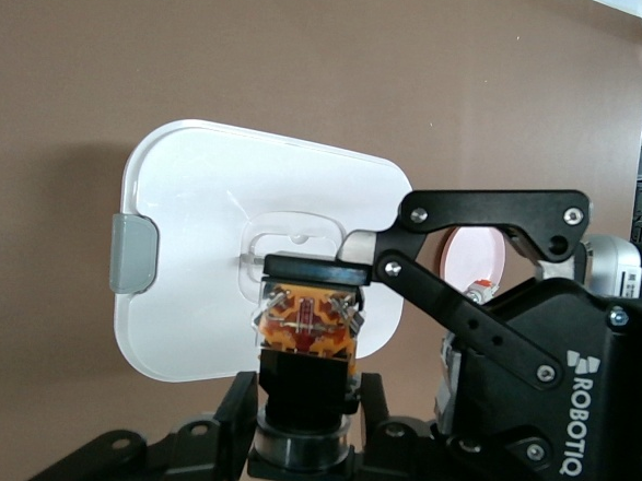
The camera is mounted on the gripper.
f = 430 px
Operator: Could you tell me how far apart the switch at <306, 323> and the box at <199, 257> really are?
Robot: 27 centimeters.
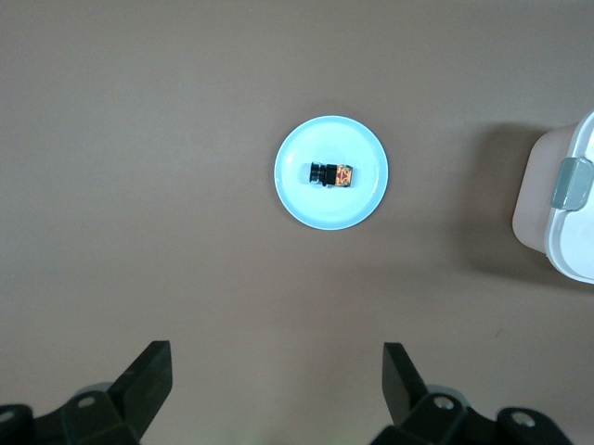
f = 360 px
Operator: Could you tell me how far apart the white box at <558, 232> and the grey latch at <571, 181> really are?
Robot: 7 centimeters.
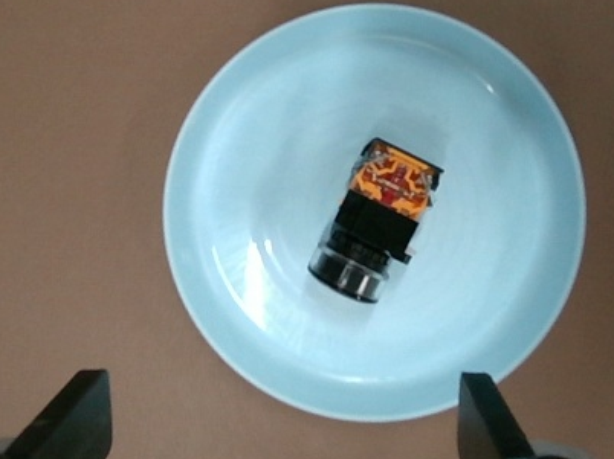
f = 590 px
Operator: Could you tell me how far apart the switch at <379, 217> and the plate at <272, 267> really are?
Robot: 6 centimeters.
